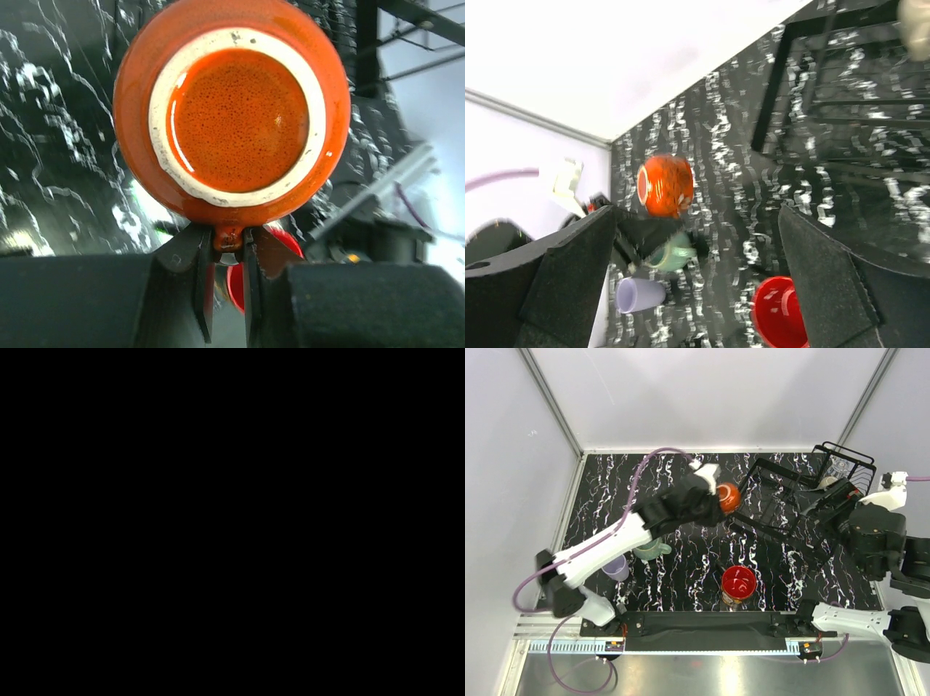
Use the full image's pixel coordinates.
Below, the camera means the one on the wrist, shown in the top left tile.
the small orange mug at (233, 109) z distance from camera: 83mm
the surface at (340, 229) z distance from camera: 500mm
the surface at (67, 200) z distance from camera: 335mm
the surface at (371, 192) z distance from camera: 558mm
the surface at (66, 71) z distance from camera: 337mm
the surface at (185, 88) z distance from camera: 77mm
